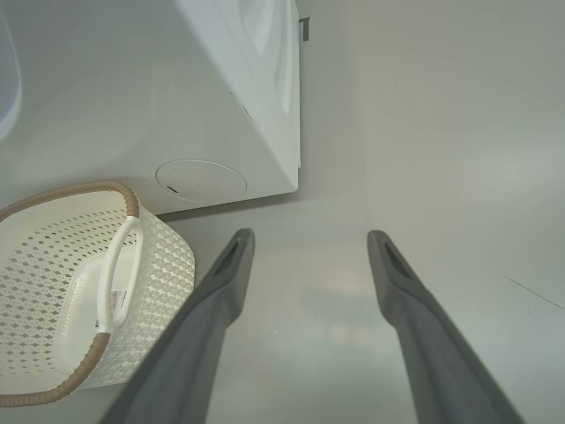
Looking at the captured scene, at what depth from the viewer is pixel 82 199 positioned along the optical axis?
1.272ft

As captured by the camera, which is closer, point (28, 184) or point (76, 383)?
point (76, 383)

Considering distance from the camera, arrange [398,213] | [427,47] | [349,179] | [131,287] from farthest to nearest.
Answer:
[427,47] > [349,179] > [398,213] > [131,287]

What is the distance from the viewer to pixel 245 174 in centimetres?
37.9

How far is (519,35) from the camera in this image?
1.518ft

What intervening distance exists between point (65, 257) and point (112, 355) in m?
0.310

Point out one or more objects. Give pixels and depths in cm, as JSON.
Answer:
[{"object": "washing machine", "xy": [252, 88], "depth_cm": 30.6}, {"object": "basket", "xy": [158, 265], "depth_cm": 34.1}]

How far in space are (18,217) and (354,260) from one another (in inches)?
18.80

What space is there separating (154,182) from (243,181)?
117mm

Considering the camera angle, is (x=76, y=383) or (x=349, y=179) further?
(x=349, y=179)

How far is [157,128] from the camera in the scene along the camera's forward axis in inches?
11.99

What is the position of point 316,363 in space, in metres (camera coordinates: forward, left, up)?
(0.325, -0.039, -0.179)

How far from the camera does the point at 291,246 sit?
413 millimetres

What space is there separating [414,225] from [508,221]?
0.109 meters

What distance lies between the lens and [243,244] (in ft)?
0.333

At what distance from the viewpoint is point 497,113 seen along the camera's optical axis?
40.7 cm

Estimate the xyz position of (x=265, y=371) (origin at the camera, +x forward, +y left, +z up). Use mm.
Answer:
(340, 23, -196)

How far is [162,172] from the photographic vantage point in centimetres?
37.2
